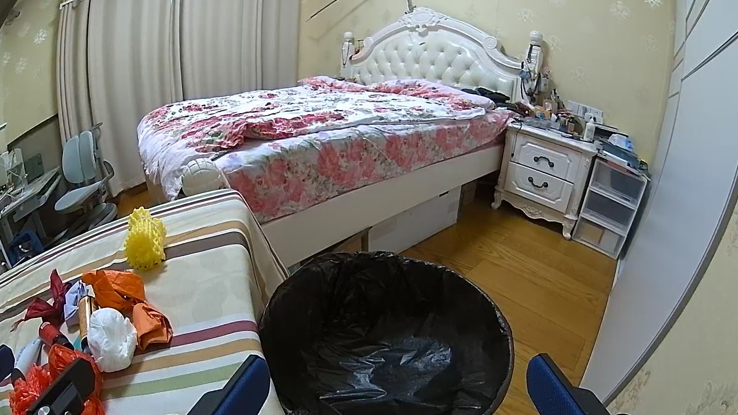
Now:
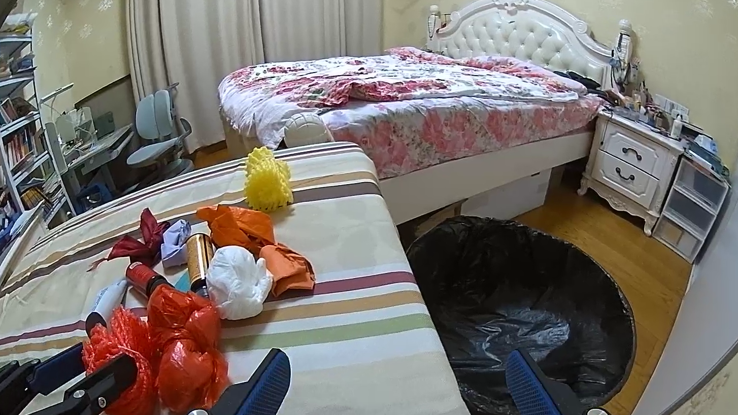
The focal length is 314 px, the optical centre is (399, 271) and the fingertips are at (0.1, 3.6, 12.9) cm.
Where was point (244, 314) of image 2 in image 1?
[116, 367]
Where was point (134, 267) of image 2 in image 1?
[44, 327]
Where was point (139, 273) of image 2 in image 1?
[48, 332]
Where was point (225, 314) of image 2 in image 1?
[101, 368]
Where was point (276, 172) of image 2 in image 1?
[149, 232]
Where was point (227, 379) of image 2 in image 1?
out of view
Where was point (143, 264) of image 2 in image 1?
[51, 323]
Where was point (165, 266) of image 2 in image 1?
[68, 324]
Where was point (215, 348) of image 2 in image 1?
[97, 396]
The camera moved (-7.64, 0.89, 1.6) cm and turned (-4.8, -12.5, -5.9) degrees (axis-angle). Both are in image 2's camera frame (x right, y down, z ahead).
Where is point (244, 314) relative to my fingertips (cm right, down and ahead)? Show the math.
Match in image 1: (116, 367)
Lens distortion: too large to triangulate
Depth by eye ~ 17.8 cm
Right of the camera ~ -9.7 cm
Down from the camera ~ 2.7 cm
Offset = (right, down, depth) - fingertips = (-9.7, 2.7, 17.8) - (0.1, 3.6, 12.9) = (-9.8, -0.9, 4.9) cm
Would the fingertips close on that exact spot? no
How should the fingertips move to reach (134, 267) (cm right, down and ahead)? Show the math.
Match in image 1: (44, 327)
Lens distortion: too large to triangulate
Depth by eye ~ 19.9 cm
Right of the camera ~ -22.9 cm
Down from the camera ~ -0.3 cm
Offset = (right, down, depth) - fingertips = (-22.9, -0.3, 19.9) - (0.1, 3.6, 12.9) = (-23.0, -3.9, 7.0) cm
Would the fingertips close on that exact spot? no
